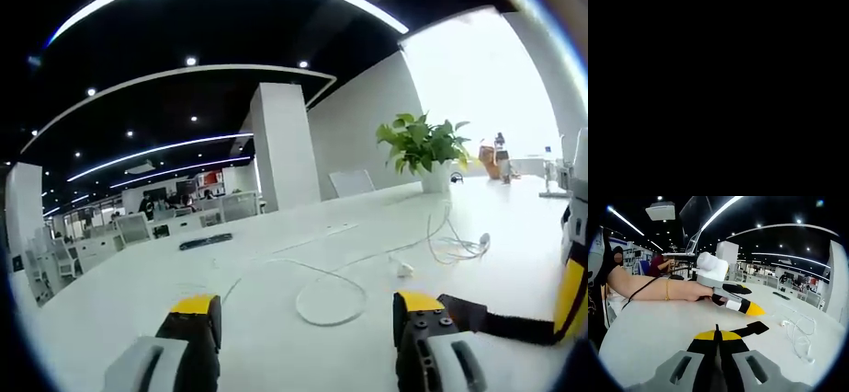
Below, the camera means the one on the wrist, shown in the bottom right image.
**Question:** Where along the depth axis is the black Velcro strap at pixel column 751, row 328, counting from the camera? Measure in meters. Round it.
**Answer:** I'd estimate 0.15m.

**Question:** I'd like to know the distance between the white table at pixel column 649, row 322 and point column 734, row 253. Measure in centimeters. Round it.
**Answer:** Around 493cm, point to point.

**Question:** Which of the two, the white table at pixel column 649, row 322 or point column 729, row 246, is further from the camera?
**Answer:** Point column 729, row 246 is more distant.

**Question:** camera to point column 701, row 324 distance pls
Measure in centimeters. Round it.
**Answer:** 15cm from the camera.

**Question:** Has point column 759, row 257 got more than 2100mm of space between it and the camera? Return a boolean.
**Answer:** true

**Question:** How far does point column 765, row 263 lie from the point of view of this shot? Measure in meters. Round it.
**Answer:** Close to 4.85m.

